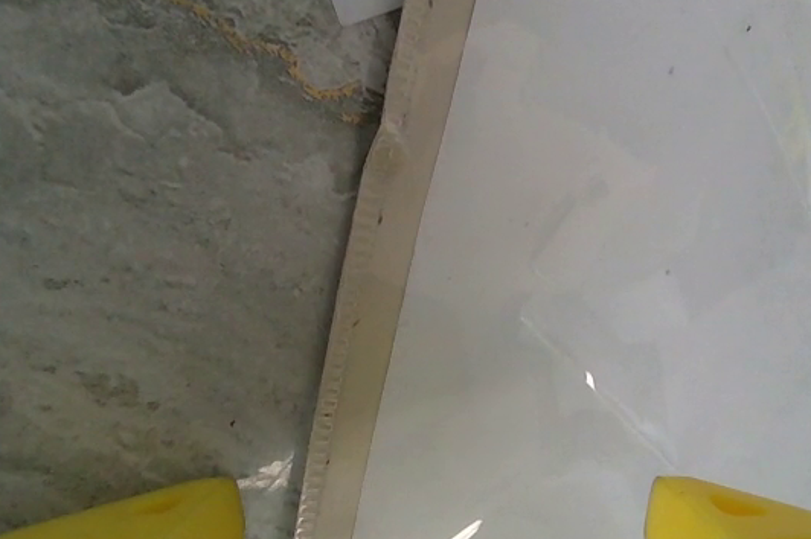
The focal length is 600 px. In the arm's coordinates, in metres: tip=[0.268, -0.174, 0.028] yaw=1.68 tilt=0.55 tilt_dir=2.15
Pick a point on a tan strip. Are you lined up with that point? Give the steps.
Tan strip: pixel (375, 270)
Spot straight below the gripper: (402, 466)
Error right in the picture ≈ -0.004 m
Error up in the picture ≈ 0.037 m
Picture right, in the arm's axes = (cos(yaw), sin(yaw)) = (cos(1.68), sin(1.68)) = (-0.109, 0.994)
Picture up, in the arm's axes = (-sin(yaw), cos(yaw)) = (-0.994, -0.109)
Move = error right × picture right + error up × picture up = -0.004 × (-0.109, 0.994) + 0.037 × (-0.994, -0.109) = (-0.036, -0.008) m
Goal = tip + move = (0.268, -0.174) + (-0.036, -0.008) = (0.232, -0.182) m
Length of the move = √((-0.036)² + (-0.008)²) = 0.037 m
Lined up (within 0.02 m)? 0.037 ≥ 0.02, so no
